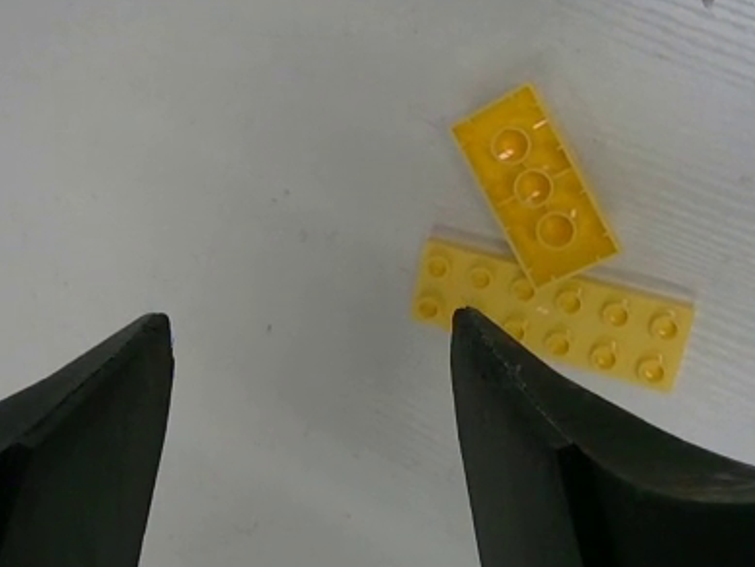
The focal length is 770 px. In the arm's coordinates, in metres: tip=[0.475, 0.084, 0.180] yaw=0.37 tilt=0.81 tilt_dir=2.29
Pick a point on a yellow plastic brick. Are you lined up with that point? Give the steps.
Yellow plastic brick: at (594, 325)
Spot straight below the gripper: (459, 233)
Offset right in the picture: about 0.050 m
Offset up in the picture: about -0.030 m
Picture right, in the arm's axes = (cos(yaw), sin(yaw)) = (cos(0.37), sin(0.37)) = (0.932, 0.362)
Picture up, in the arm's axes = (-sin(yaw), cos(yaw)) = (-0.362, 0.932)
Move = offset right * picture right + offset up * picture up = 0.050 * (0.932, 0.362) + (-0.030) * (-0.362, 0.932) = (0.057, -0.010) m
Goal = tip + move = (0.475, 0.084) + (0.057, -0.010) = (0.532, 0.074) m
Length of the move = sqrt(0.057^2 + (-0.010)^2) = 0.058 m
Lined up (within 0.02 m)? 0.058 >= 0.02, so no
